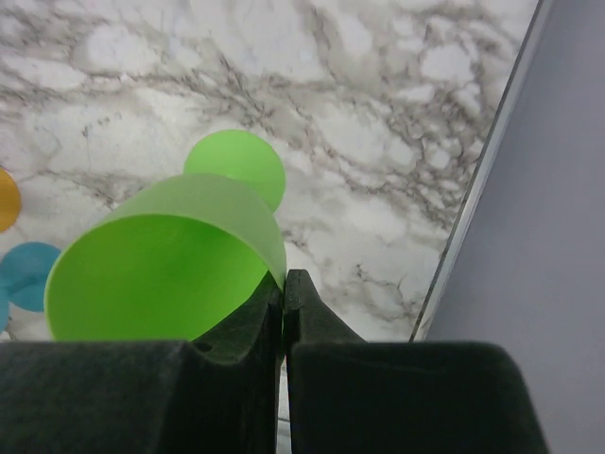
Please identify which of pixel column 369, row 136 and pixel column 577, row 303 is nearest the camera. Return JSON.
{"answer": "pixel column 577, row 303"}
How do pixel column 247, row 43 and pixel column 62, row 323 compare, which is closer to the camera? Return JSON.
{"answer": "pixel column 62, row 323"}
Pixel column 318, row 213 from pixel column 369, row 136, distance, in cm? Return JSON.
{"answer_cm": 9.7}
